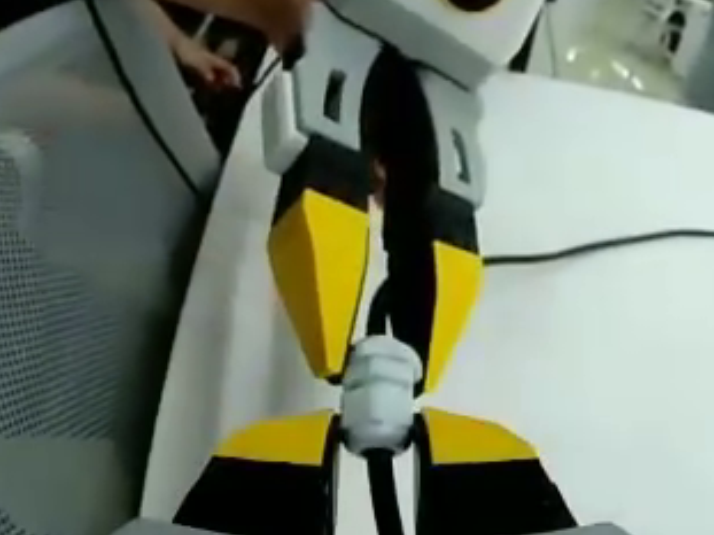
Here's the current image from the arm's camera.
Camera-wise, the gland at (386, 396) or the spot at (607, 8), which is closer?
The closer one is the gland at (386, 396).
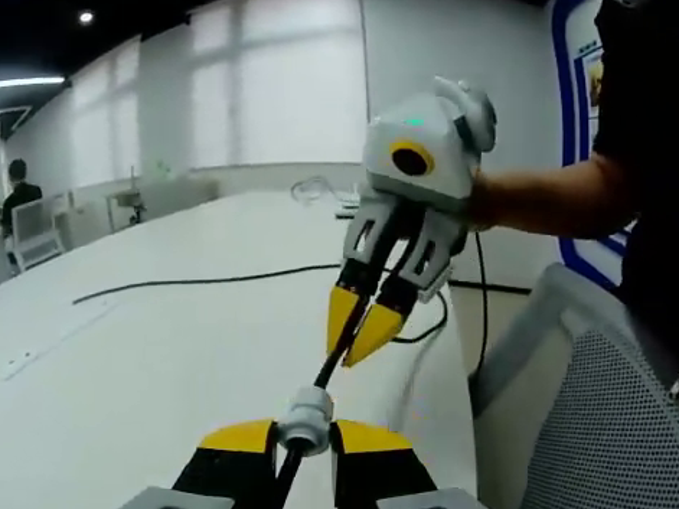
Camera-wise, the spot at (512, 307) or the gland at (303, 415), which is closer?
The closer one is the gland at (303, 415).
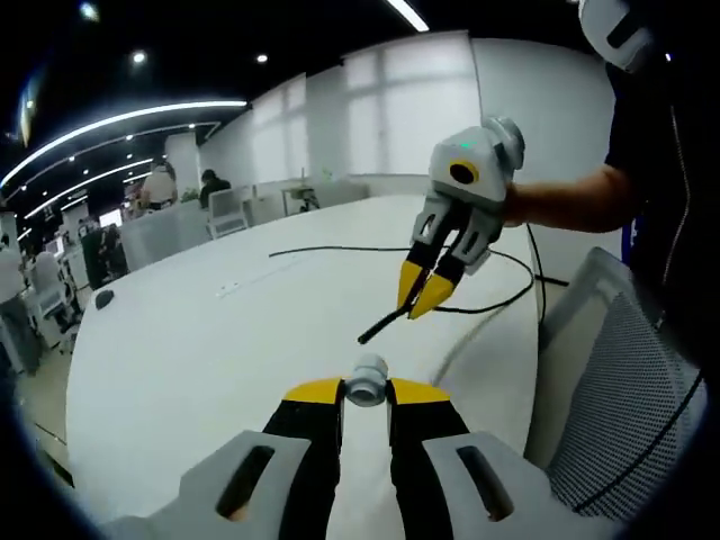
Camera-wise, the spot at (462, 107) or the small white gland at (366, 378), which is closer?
The closer one is the small white gland at (366, 378).
